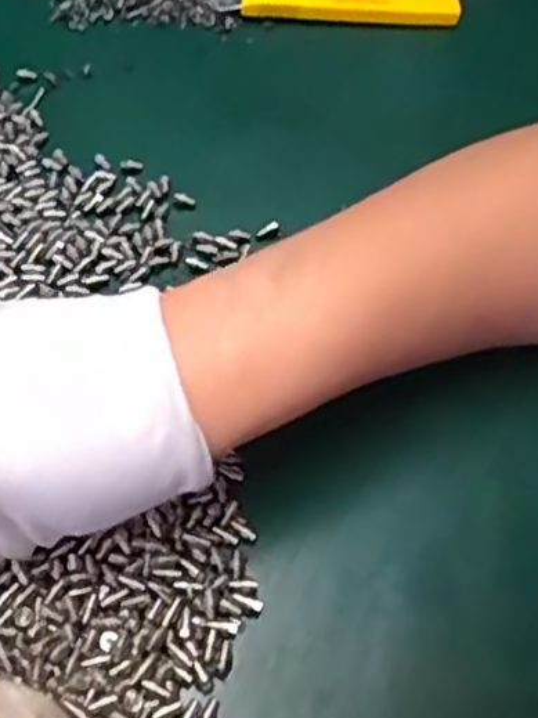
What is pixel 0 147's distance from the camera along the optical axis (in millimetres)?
387

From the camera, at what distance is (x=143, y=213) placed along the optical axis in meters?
0.378

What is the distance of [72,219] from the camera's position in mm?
370

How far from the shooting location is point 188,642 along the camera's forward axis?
27.8cm

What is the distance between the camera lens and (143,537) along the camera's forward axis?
29.2 cm

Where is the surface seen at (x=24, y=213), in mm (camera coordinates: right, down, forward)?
(-108, -64, 368)

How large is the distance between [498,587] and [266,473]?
8.6cm

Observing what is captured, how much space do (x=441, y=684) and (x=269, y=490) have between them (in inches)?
3.26

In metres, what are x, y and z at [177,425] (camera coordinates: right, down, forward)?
(-0.026, 0.019, 0.243)

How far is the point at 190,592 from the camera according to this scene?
28.7 cm

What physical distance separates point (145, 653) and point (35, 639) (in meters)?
0.035

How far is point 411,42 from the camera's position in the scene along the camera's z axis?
47.9cm

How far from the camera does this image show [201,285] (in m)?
0.264

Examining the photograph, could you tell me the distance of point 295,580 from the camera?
29.8cm

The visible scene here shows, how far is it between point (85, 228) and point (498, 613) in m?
0.219

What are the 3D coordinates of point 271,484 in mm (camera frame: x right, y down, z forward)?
(0, 45, 316)

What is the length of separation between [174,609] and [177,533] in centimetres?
2.8
